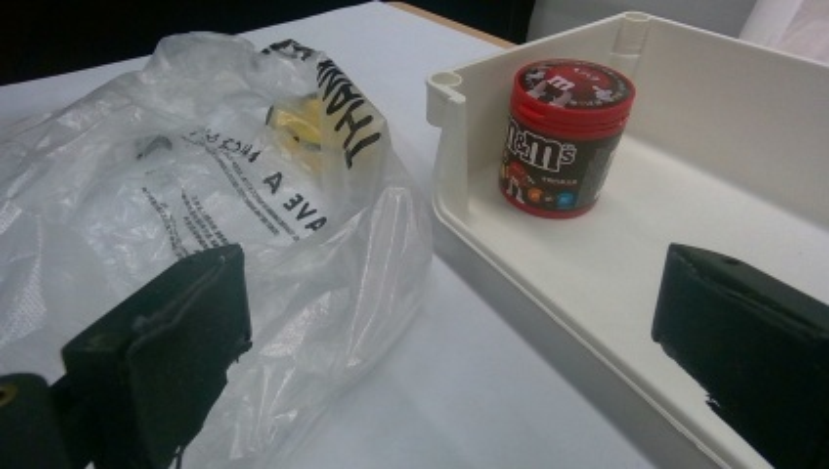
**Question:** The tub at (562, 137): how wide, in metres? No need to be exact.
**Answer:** 0.06 metres.

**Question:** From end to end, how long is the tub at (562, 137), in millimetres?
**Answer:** 92 millimetres.

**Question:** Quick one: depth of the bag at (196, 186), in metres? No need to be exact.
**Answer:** 0.27 metres.

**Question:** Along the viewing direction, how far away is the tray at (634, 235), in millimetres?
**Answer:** 253 millimetres.

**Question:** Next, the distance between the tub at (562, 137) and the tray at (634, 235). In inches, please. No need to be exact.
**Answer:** 3 inches.

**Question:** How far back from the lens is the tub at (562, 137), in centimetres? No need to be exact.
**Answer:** 22 centimetres.

